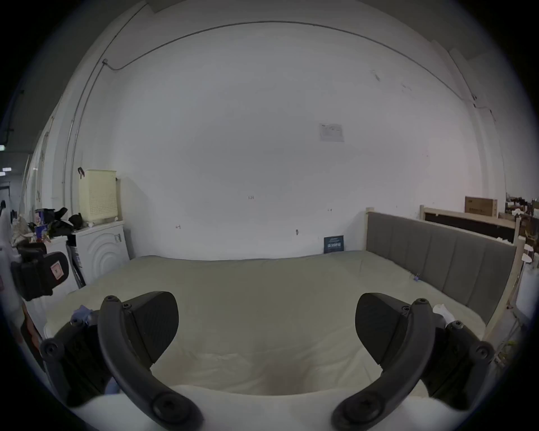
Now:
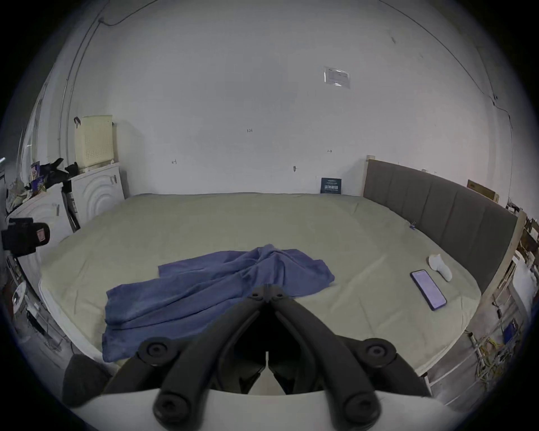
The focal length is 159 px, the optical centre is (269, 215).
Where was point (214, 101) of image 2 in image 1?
[214, 167]
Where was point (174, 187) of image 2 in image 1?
[178, 251]
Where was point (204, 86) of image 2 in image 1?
[204, 150]
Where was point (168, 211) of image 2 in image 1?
[175, 282]
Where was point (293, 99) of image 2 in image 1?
[291, 162]
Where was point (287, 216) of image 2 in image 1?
[294, 287]
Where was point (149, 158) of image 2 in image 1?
[153, 220]
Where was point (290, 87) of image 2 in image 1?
[287, 149]
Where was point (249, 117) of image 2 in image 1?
[250, 184]
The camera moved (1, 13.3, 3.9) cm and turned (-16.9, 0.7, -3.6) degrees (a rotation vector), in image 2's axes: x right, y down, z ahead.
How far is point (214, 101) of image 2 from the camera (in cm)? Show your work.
Same point in image 1: (214, 167)
Lens distortion: too large to triangulate
Estimated depth ≈ 94.2 cm
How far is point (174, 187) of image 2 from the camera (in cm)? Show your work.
Same point in image 1: (178, 251)
Lens distortion: too large to triangulate
Estimated depth ≈ 118.9 cm
